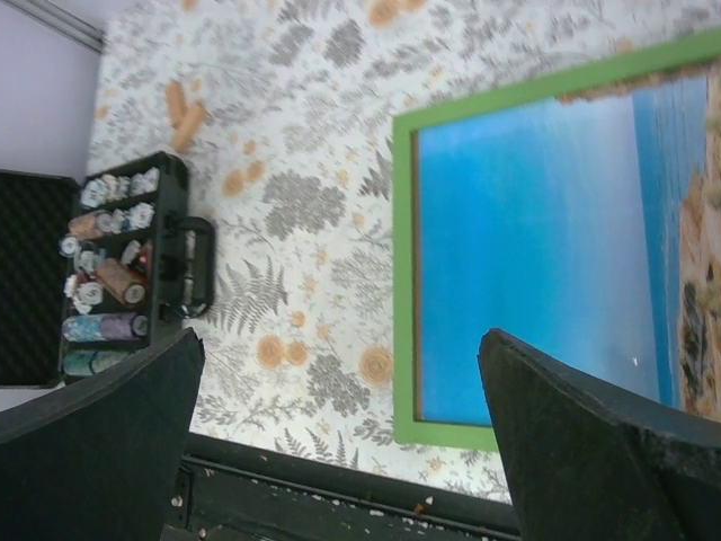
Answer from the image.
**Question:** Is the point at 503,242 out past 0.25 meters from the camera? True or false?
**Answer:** true

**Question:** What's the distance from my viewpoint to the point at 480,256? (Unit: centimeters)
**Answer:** 47 centimeters

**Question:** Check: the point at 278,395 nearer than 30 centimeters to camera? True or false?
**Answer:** false

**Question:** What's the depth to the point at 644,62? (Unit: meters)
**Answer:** 0.42 meters

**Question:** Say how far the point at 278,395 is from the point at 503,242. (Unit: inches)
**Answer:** 12 inches

